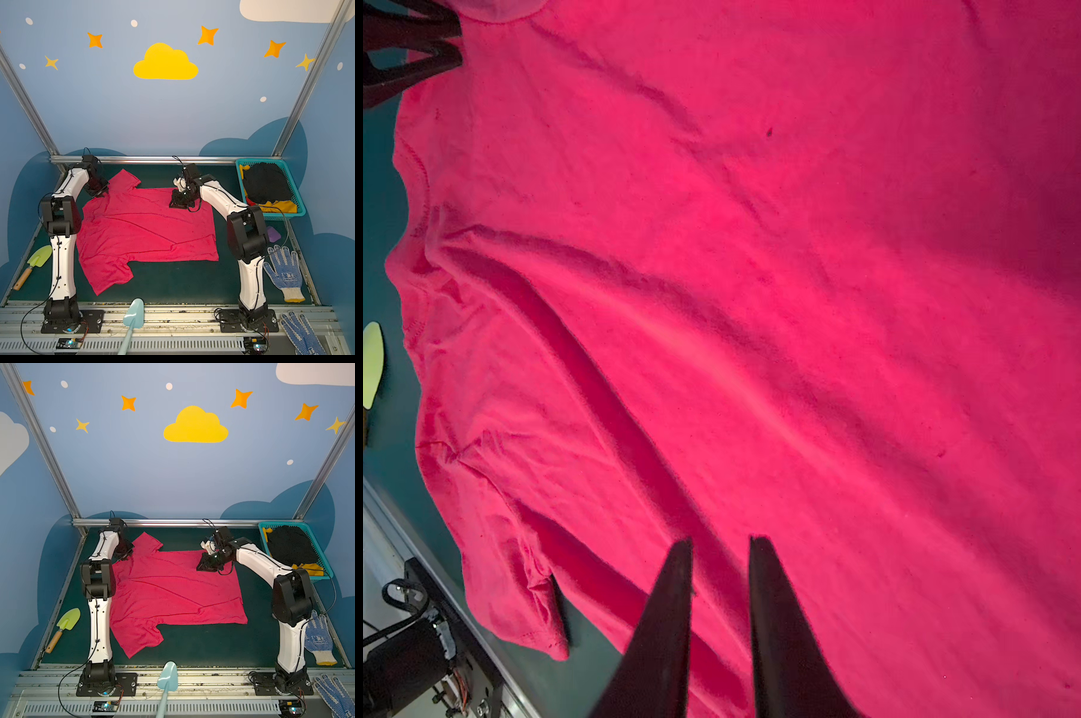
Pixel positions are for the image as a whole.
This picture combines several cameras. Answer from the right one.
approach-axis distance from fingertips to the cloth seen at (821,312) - 9.6 cm
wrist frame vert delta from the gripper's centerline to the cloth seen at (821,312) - Up by 2.2 cm
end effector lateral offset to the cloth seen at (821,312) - Right by 4.9 cm
